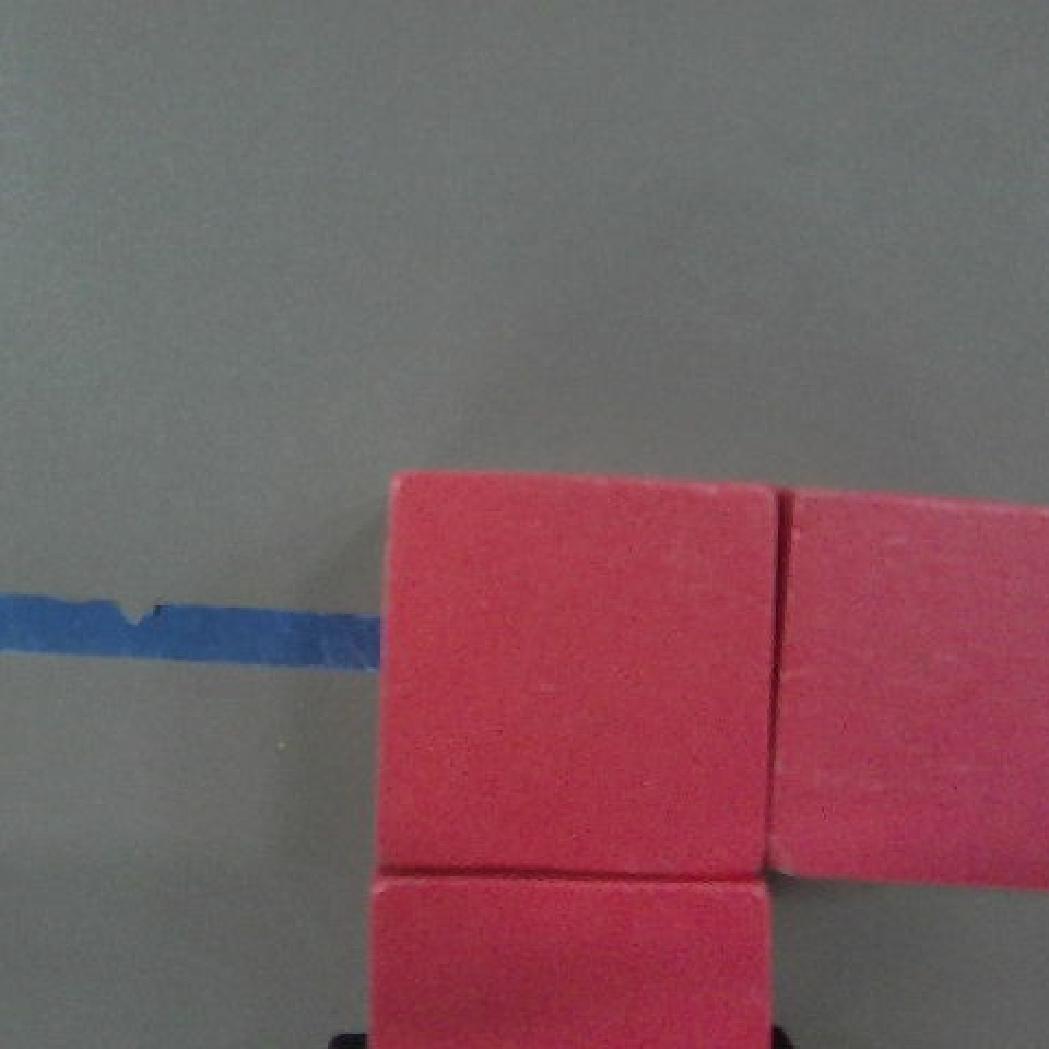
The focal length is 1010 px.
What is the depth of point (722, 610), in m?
0.134
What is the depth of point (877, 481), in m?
0.180
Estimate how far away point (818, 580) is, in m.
0.134
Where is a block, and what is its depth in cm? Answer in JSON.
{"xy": [973, 656], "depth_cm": 13.5}
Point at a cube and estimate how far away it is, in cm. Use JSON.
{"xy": [488, 962], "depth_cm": 13.3}
